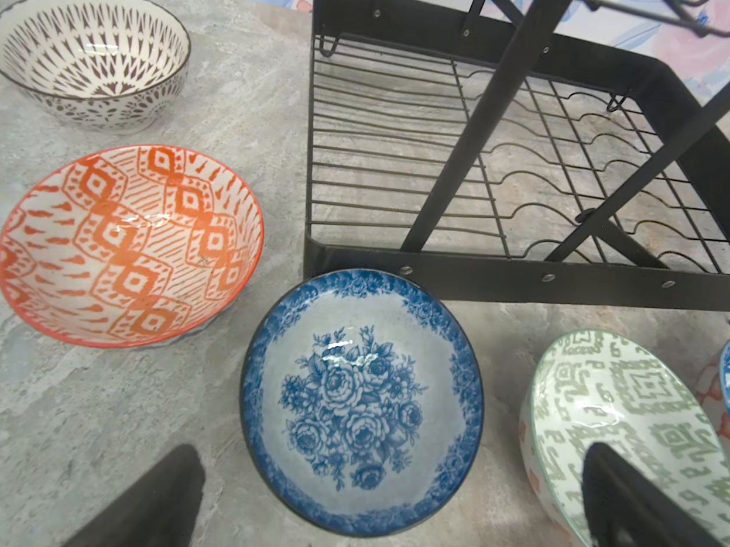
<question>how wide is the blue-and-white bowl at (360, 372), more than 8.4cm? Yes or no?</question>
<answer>Yes.</answer>
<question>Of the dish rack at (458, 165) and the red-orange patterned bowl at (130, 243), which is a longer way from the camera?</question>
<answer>The red-orange patterned bowl.</answer>
